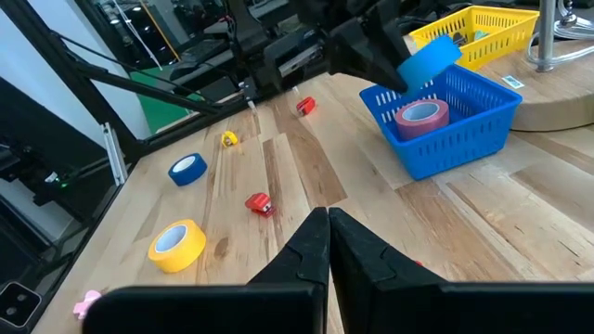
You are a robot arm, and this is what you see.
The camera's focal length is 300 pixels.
How much farther forward along the tool axis is the yellow tape roll at (178, 244) than the fingertips? Answer: Approximately 7.2 in.
How much farther forward along the tool axis is the yellow bin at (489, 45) than the fingertips? Answer: Approximately 12.7 in.
How much farther forward along the tool axis is the blue basket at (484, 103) than the fingertips? Answer: Approximately 8.1 in.
How much farther forward along the tool axis is the pink roll at (423, 116) than the fingertips? Answer: Approximately 9.1 in.
Does the end effector need a leftward or rightward shift to align with the yellow tape roll at (178, 244)? Answer: left
Does the extended centerline of the gripper come within 2 in of the pink roll at (423, 116)? Return a boolean. Answer: false
In the eye-in-hand camera, how far vertically is the blue basket from the gripper's approach line? Answer: 0.5 in up in the tool frame.
